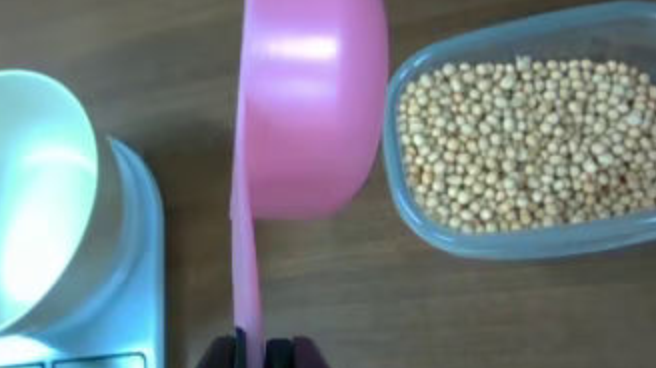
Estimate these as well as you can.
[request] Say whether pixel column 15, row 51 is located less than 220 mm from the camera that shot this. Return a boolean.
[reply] false
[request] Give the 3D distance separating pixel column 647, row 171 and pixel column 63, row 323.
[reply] about 343 mm
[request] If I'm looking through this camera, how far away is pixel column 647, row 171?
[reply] about 343 mm
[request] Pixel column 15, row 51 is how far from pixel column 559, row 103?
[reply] about 440 mm
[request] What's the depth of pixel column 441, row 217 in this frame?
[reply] about 326 mm
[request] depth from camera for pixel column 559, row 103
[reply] about 353 mm
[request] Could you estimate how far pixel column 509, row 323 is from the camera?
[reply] about 368 mm
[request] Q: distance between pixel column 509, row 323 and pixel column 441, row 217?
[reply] about 84 mm
